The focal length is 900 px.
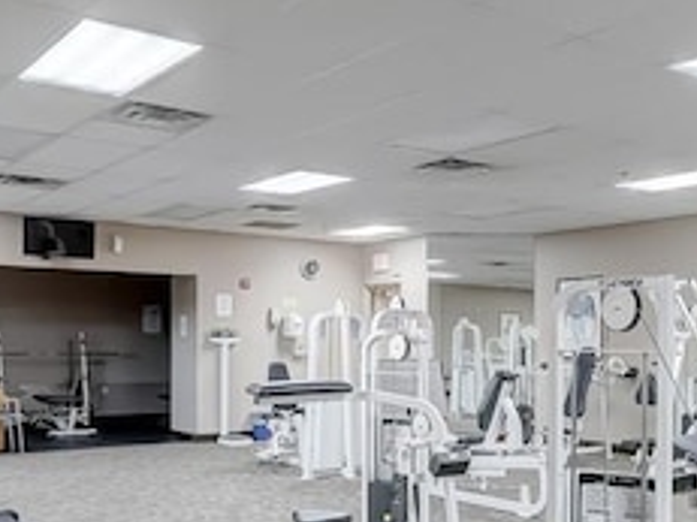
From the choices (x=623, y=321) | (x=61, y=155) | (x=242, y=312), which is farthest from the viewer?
(x=242, y=312)

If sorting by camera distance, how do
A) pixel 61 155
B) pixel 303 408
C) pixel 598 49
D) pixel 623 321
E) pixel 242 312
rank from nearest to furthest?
pixel 623 321 → pixel 598 49 → pixel 61 155 → pixel 303 408 → pixel 242 312

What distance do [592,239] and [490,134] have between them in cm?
477

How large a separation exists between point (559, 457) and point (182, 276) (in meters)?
8.64

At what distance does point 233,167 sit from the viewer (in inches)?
275

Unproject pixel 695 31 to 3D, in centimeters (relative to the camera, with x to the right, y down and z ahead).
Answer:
(143, -93, 362)

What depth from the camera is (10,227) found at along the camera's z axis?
32.6 ft

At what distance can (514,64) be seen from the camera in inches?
165

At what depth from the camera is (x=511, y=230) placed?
1039cm

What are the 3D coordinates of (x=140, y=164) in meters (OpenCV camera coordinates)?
(-1.49, -0.68, 7.02)

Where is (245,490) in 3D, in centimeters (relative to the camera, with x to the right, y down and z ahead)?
(-82, 194, 752)

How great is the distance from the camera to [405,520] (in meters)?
4.69

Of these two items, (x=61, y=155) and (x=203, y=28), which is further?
(x=61, y=155)

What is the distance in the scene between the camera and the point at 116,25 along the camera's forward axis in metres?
3.95

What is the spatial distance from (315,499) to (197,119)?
314 centimetres

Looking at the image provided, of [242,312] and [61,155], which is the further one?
[242,312]

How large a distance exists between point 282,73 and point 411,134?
1.36 metres

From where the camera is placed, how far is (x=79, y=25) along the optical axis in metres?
4.01

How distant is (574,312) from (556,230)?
18.7 ft

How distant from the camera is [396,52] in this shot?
4122 mm

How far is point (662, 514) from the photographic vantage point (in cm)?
275

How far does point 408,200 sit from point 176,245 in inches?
144

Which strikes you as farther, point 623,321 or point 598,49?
point 598,49
